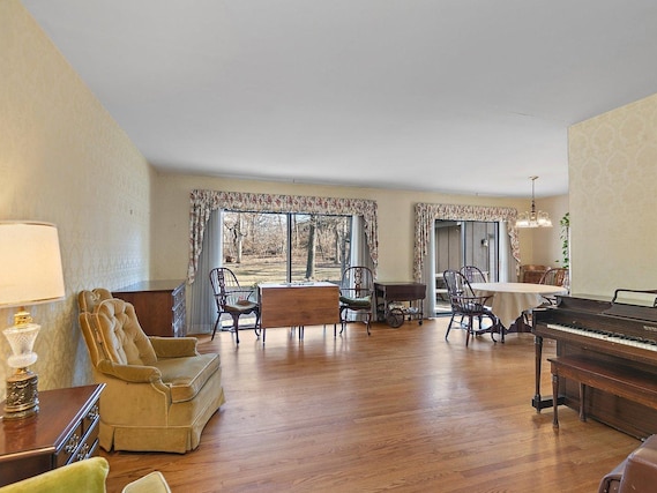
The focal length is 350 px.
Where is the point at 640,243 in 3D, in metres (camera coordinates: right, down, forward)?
(2.30, -0.03, 2.58)

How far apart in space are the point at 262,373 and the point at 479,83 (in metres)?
3.08

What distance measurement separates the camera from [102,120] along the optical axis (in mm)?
2746

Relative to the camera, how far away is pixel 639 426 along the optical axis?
2.24m

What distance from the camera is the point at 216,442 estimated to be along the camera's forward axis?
2211mm

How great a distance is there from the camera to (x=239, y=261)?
5.51 m

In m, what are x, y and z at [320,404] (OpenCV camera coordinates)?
(-0.06, 1.23, 2.75)

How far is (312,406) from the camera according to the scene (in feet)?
8.89

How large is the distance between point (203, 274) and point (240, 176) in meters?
1.54

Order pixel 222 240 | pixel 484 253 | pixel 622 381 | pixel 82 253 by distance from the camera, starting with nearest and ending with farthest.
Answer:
pixel 622 381 < pixel 82 253 < pixel 222 240 < pixel 484 253

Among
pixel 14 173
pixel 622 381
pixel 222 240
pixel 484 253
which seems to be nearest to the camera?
pixel 14 173

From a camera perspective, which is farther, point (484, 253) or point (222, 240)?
point (484, 253)

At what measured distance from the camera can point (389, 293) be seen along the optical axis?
18.7 ft

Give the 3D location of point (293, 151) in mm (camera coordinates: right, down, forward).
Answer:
(-389, -1062, 3950)

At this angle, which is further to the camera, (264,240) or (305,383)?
(264,240)

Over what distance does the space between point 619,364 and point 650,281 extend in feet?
2.27

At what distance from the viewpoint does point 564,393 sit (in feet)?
9.01

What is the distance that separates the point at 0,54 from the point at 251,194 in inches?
153

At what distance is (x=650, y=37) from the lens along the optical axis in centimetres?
185

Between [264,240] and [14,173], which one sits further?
[264,240]

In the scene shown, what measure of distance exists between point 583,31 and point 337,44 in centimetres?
127

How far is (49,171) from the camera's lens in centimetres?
193

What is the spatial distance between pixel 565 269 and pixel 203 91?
19.2ft
